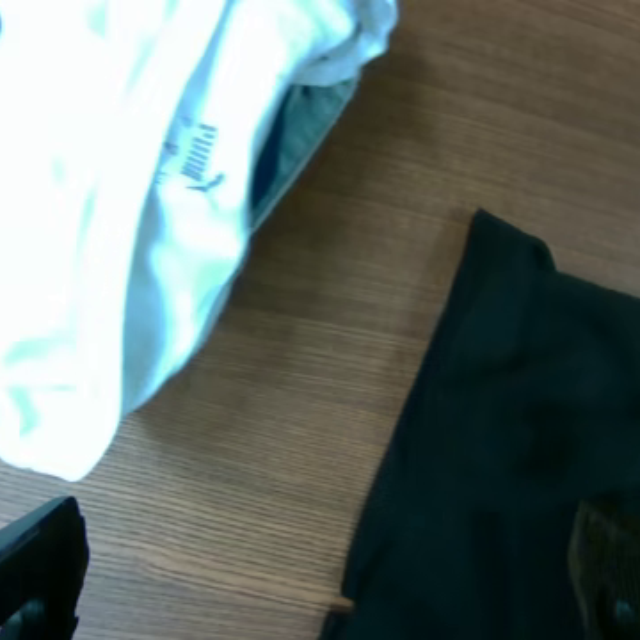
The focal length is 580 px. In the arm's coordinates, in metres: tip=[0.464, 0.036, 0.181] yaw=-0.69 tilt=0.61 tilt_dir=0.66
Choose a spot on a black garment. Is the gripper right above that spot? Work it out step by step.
Black garment: at (591, 397)
Where the gripper would land: (271, 441)
Gap right in the picture ≈ 0.172 m
Gap up in the picture ≈ 0.024 m
Picture right, in the arm's axes = (cos(yaw), sin(yaw)) = (cos(-0.69), sin(-0.69)) = (0.771, -0.637)
Picture up, in the arm's axes = (-sin(yaw), cos(yaw)) = (0.637, 0.771)
Move = gap right · picture right + gap up · picture up = 0.172 · (0.771, -0.637) + 0.024 · (0.637, 0.771) = (0.148, -0.091) m
Goal = tip + move = (0.464, 0.036) + (0.148, -0.091) = (0.612, -0.055) m
Length of the move = √(0.148² + (-0.091)²) = 0.174 m
Lined up (within 0.02 m)? 0.174 ≥ 0.02, so no
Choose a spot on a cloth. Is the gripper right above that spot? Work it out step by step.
Cloth: at (57, 230)
Where the gripper would land: (271, 441)
Gap right in the picture ≈ -0.066 m
Gap up in the picture ≈ 0.066 m
Picture right, in the arm's axes = (cos(yaw), sin(yaw)) = (cos(-0.69), sin(-0.69)) = (0.771, -0.637)
Picture up, in the arm's axes = (-sin(yaw), cos(yaw)) = (0.637, 0.771)
Move = gap right · picture right + gap up · picture up = -0.066 · (0.771, -0.637) + 0.066 · (0.637, 0.771) = (-0.009, 0.093) m
Goal = tip + move = (0.464, 0.036) + (-0.009, 0.093) = (0.455, 0.129) m
Length of the move = √((-0.009)² + 0.093²) = 0.093 m
Lined up (within 0.02 m)? 0.093 ≥ 0.02, so no
